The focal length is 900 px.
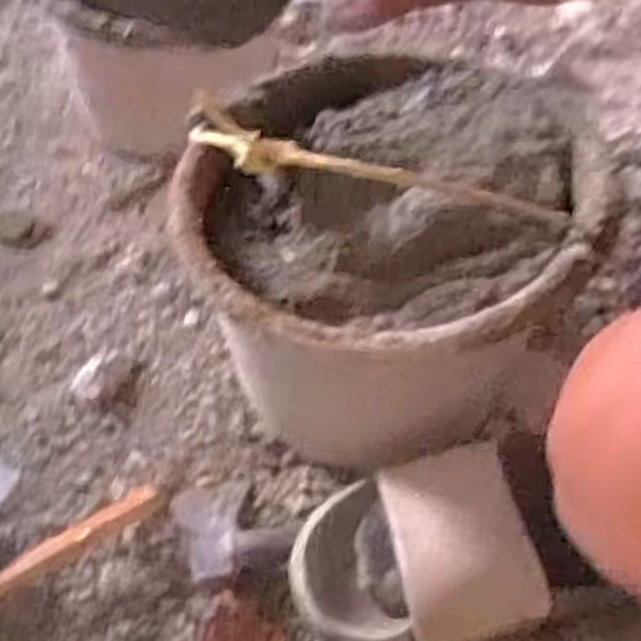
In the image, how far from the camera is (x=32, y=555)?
0.53 meters

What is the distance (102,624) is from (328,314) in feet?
0.76

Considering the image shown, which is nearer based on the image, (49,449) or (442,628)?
(442,628)

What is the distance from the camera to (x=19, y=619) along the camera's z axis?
0.53 metres

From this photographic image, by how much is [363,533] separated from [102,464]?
19.2 centimetres

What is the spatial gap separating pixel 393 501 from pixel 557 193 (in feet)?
0.74

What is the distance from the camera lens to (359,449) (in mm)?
615

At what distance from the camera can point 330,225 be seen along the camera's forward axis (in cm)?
56.2

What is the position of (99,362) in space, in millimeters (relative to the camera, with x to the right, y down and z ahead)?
(-168, 32, 666)

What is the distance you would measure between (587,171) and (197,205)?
0.790 ft

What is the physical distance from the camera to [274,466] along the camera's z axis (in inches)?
25.04

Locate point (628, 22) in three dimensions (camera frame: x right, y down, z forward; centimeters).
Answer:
(34.9, -34.3, 108.8)

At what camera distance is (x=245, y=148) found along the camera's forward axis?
1.288 feet

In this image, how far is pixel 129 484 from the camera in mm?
612

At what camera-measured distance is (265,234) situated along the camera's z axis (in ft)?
1.82

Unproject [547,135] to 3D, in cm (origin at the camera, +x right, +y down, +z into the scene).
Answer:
(14.6, -12.1, 61.2)

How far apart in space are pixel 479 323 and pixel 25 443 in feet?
1.11

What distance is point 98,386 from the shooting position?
0.66 meters

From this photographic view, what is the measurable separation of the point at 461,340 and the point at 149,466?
0.26 m
